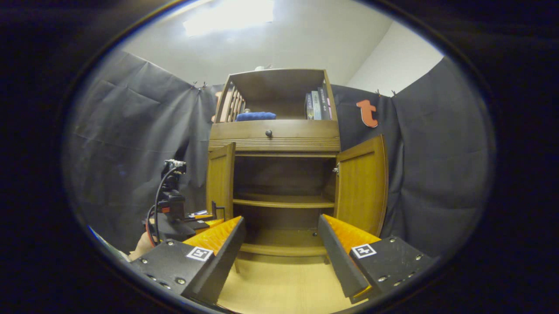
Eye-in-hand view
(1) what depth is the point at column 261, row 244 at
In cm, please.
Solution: 57.3 centimetres, roughly.
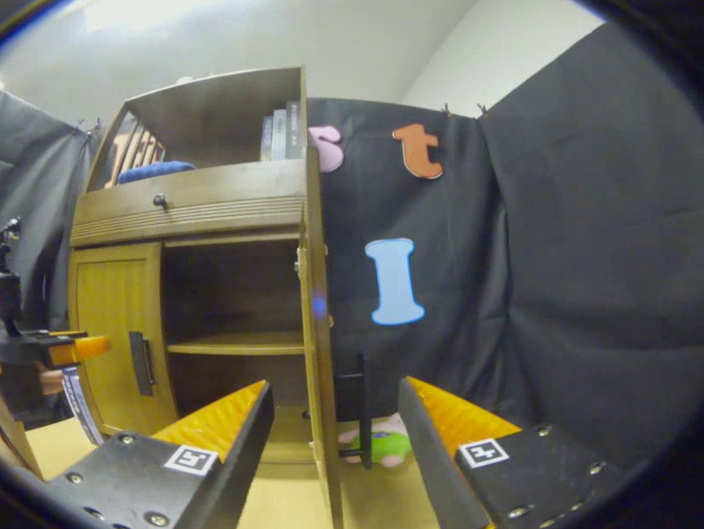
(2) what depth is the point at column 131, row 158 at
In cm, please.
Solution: 60.5 centimetres, roughly.
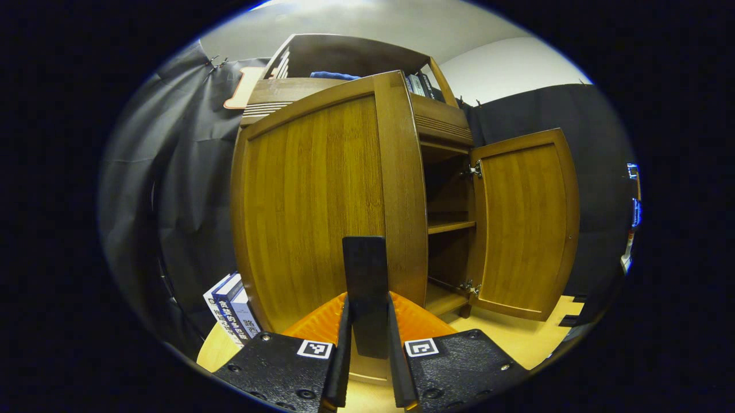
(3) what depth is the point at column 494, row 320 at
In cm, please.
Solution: 38.0 centimetres, roughly.
